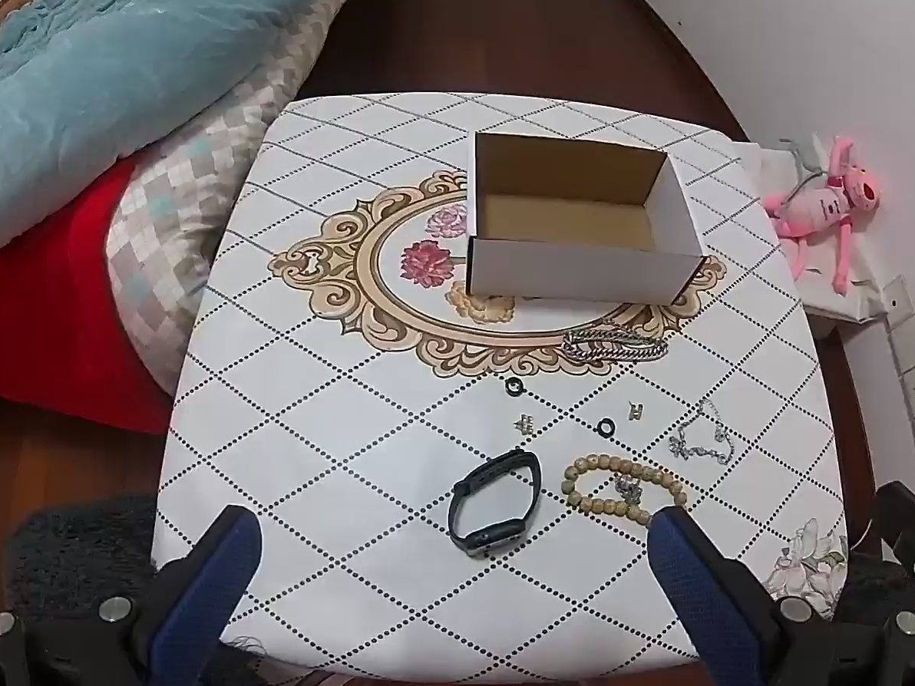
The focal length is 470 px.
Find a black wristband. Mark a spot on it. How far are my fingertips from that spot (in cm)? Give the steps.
Where the fingertips would meet: pixel (449, 494), depth ≈ 13.1 cm
Black wristband: pixel (479, 541), depth ≈ 26.7 cm
Ahead = object depth - fingertip depth = 26.7 - 13.1 = 13.6 cm
Right of the fingertips ≈ 1.7 cm
Down from the fingertips ≈ 6.6 cm
Straight-line distance = √(ahead² + right² + down²) = √(13.6² + 1.7² + 6.6²) = 15.2 cm
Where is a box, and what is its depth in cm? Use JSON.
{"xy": [569, 219], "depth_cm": 39.7}
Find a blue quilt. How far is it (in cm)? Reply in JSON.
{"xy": [121, 49], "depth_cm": 31.7}
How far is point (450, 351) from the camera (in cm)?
34.9
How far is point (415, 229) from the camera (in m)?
0.40
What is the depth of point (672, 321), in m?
0.36
